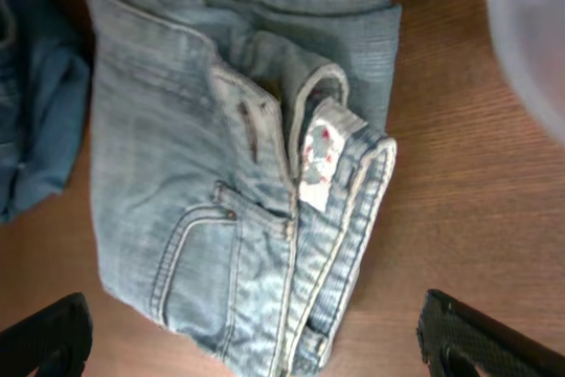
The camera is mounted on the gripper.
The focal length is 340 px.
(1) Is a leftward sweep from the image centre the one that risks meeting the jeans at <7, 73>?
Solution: yes
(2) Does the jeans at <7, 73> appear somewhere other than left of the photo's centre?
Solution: no
